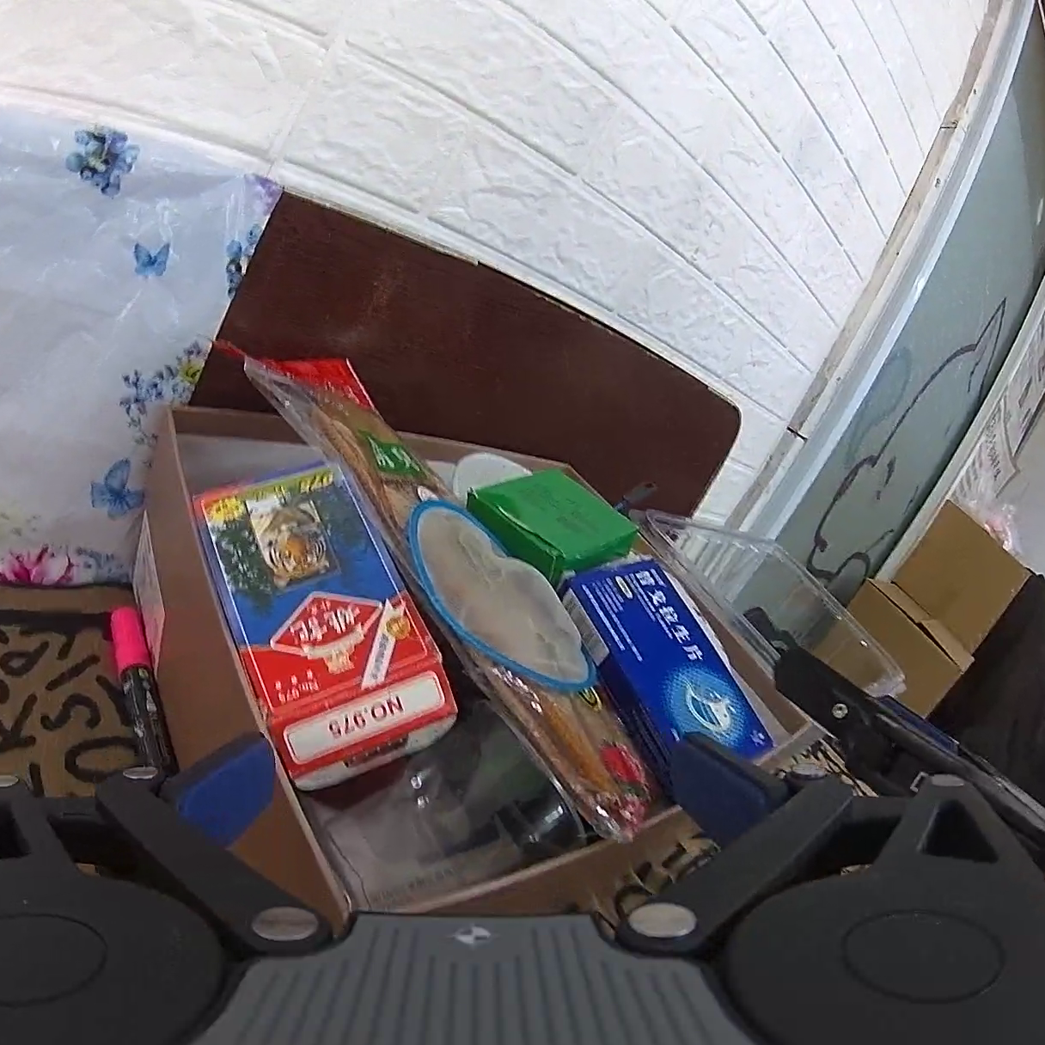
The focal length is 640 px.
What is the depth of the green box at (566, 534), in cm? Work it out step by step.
True size ≈ 6.1 cm
Edge pixels: (499, 481), (604, 564)
Apparent size = √((604 − 499)² + (564 − 481)²) = 134 px
Distance = focal length × true size ÷ apparent size = 640 × 6.1 ÷ 134 = 29.1 cm
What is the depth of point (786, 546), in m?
0.892
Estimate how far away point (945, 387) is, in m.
0.929
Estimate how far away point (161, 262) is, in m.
0.241
